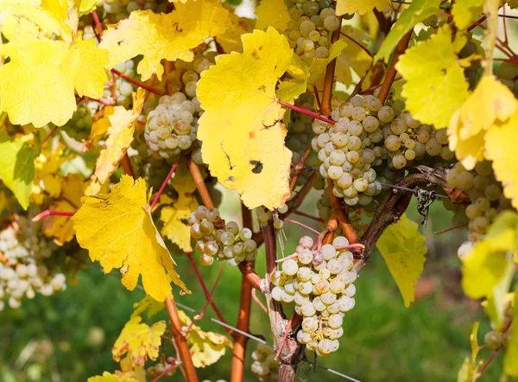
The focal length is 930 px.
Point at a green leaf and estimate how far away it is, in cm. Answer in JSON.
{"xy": [433, 79], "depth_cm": 76.3}
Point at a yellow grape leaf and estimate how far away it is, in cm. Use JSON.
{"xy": [248, 119], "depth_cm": 87.9}
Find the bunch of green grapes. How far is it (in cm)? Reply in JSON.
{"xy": [318, 290], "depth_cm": 87.7}
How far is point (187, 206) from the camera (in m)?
1.11
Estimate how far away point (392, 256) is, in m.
1.09
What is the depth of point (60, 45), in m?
0.98
